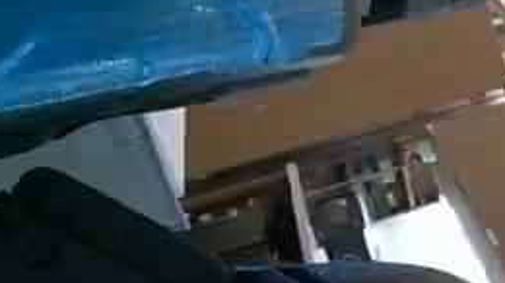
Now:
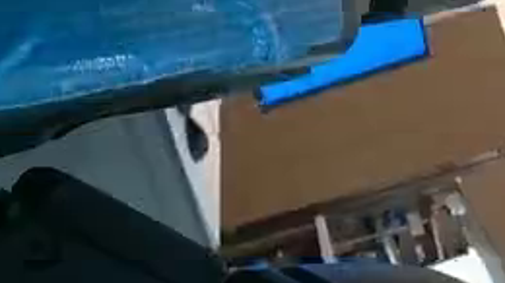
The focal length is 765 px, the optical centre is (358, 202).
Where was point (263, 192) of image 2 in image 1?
[230, 140]
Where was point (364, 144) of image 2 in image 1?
[335, 91]
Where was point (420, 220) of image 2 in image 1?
[392, 167]
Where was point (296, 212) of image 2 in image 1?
[266, 159]
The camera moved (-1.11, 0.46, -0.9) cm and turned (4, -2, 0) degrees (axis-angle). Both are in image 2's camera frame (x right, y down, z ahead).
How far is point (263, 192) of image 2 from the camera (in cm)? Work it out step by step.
In image 1: (230, 140)
Lens distortion: small
With the camera's turn undone = (230, 140) rotated by (-4, 2, 0) degrees = (258, 194)
Parallax in x = 258 - 263 = -5 px, too small to triangulate
Depth ≈ 433.5 cm
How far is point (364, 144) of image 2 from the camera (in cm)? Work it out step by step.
In image 1: (335, 91)
Lens distortion: small
With the camera's turn undone = (335, 91) rotated by (-4, 2, 0) degrees = (362, 145)
Parallax in x = 362 - 364 = -2 px, too small to triangulate
Depth ≈ 433.3 cm
